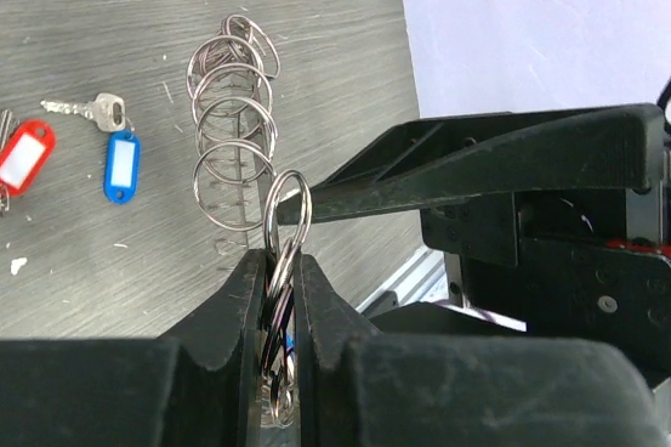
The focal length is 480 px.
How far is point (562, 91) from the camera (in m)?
0.566
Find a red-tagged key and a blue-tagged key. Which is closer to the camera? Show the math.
Red-tagged key: at (30, 145), depth ≈ 27.2 cm
Blue-tagged key: at (121, 165), depth ≈ 31.4 cm
Comparison: 27.2 < 31.4
Answer: red-tagged key
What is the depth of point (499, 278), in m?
0.195
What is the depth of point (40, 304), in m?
0.282
